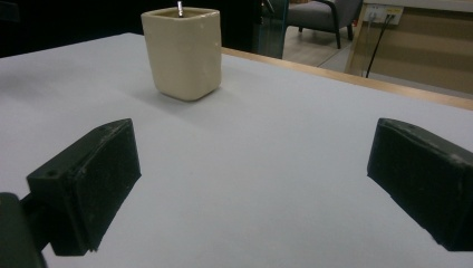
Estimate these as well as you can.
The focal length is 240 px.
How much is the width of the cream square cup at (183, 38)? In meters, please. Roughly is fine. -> 0.10
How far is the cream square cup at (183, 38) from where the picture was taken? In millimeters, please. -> 286
